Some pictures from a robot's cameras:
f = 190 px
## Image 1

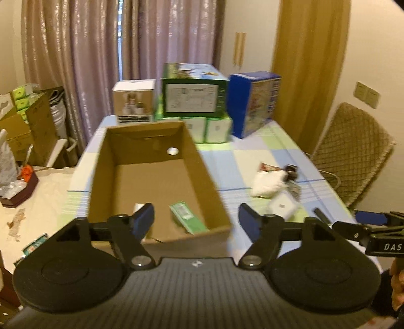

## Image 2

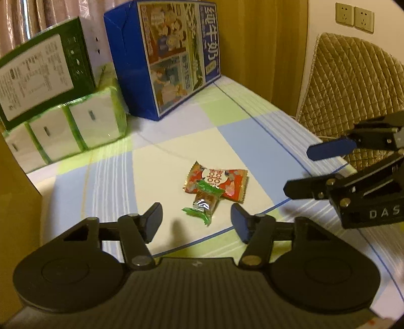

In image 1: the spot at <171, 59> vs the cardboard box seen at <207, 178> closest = the cardboard box seen at <207, 178>
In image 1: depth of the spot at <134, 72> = 53.4 inches
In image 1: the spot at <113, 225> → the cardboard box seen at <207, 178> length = 10.7 inches
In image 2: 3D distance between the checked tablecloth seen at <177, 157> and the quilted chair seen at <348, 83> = 25.4 inches
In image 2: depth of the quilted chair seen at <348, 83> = 18.0 inches
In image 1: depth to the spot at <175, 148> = 21.3 inches
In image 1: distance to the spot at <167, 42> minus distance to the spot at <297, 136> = 9.8 inches
